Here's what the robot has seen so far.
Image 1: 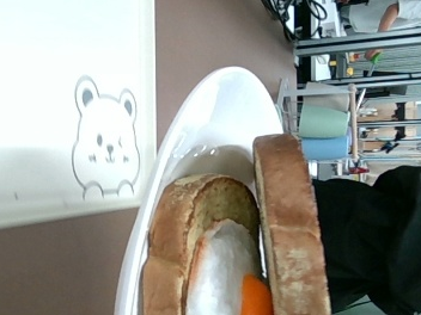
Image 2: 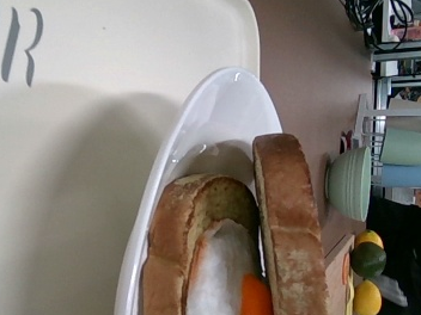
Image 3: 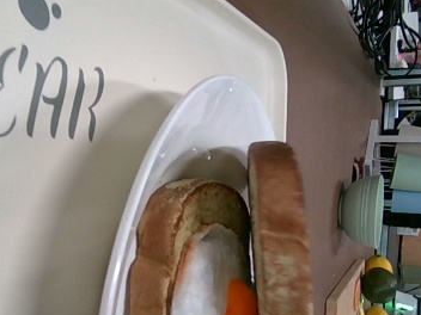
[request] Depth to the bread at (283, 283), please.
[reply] 0.168 m
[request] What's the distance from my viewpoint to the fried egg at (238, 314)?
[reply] 0.193 m
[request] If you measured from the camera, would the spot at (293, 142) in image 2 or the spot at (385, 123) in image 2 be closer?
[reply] the spot at (293, 142) in image 2
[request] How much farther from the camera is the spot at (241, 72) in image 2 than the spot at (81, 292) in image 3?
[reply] 0.048 m
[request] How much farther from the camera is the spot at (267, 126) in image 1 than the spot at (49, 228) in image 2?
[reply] 0.085 m
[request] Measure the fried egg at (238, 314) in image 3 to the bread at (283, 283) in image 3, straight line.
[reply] 0.035 m
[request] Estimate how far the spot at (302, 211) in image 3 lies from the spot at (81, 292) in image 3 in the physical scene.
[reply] 0.090 m
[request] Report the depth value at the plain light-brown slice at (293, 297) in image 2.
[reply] 0.174 m
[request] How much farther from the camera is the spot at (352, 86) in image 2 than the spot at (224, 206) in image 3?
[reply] 0.750 m
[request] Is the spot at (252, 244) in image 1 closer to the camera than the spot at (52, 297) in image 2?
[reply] no
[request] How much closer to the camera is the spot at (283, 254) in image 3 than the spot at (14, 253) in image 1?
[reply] 0.119 m
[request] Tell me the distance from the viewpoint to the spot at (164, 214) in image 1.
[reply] 0.194 m
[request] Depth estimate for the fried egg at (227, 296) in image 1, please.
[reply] 0.203 m
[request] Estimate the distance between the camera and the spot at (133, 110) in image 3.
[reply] 0.205 m
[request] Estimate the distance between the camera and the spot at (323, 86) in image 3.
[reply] 0.600 m
